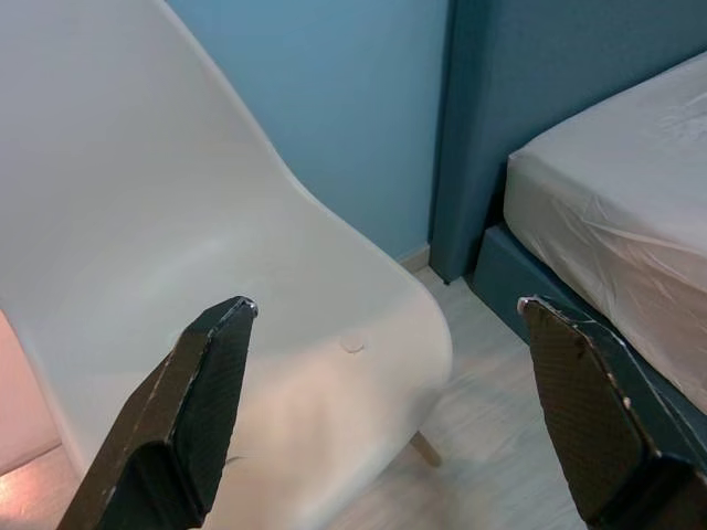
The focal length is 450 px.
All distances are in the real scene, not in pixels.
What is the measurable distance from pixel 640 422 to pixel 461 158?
78.4 centimetres

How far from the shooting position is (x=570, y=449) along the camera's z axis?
86mm

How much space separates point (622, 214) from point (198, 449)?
0.679 meters

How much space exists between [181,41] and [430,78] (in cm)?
43.7

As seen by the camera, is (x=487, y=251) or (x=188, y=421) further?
(x=487, y=251)

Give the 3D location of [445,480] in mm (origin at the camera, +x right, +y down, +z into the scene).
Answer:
(160, 385, 801)

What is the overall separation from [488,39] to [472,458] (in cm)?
69.4

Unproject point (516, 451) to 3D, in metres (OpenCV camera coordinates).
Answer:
(0.292, 0.339, 0.817)

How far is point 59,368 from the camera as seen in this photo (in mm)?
473

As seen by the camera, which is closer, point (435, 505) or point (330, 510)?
point (330, 510)

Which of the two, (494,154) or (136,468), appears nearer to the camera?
(136,468)

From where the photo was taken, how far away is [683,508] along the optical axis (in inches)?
2.50

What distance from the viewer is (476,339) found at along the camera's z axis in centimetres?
96.4

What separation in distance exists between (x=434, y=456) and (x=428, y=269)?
1.440 feet

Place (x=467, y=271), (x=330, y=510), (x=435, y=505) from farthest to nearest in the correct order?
(x=467, y=271), (x=435, y=505), (x=330, y=510)

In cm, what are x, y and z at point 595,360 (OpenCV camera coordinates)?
(4.1, 1.7, 7.8)

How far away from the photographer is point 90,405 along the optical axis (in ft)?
1.497

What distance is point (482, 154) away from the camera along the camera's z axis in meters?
0.785

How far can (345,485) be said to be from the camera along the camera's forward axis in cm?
41.5

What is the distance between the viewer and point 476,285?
1024 millimetres

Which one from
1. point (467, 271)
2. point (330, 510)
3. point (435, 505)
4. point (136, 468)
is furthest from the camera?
point (467, 271)

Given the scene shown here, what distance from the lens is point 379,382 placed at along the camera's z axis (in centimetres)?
47.0

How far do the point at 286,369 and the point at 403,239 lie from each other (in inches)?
21.58
